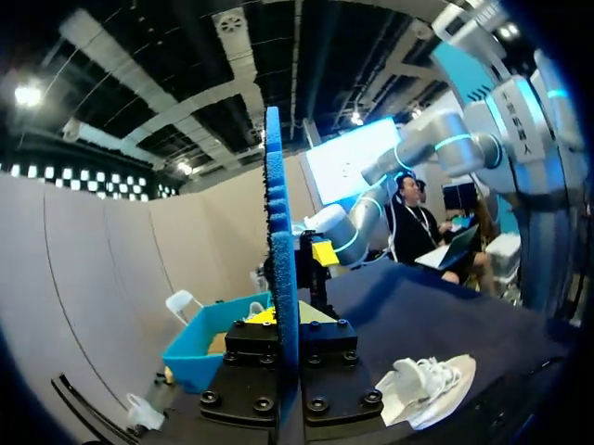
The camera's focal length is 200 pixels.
the point at (363, 128) depth (from camera) - 168 centimeters.
camera range to the point at (207, 221) - 260 centimeters.
depth to the point at (262, 60) - 325 centimeters.
